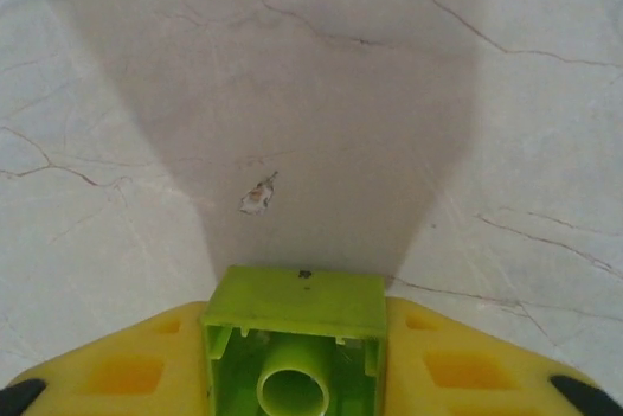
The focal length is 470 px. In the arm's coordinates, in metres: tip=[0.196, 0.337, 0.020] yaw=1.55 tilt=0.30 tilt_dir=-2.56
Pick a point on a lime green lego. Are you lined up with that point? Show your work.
Lime green lego: at (295, 339)
Where the gripper would land: (293, 327)
Gap right in the picture ≈ 0.002 m
Gap up in the picture ≈ 0.004 m
Picture right, in the arm's axes = (cos(yaw), sin(yaw)) = (cos(1.55), sin(1.55)) = (0.021, 1.000)
Picture up, in the arm's axes = (-sin(yaw), cos(yaw)) = (-1.000, 0.021)
Move = gap right × picture right + gap up × picture up = 0.002 × (0.021, 1.000) + 0.004 × (-1.000, 0.021) = (-0.004, 0.002) m
Goal = tip + move = (0.196, 0.337) + (-0.004, 0.002) = (0.192, 0.339) m
Distance to move = √((-0.004)² + 0.002²) = 0.004 m
Lined up (within 0.02 m)? 0.004 < 0.02, so yes
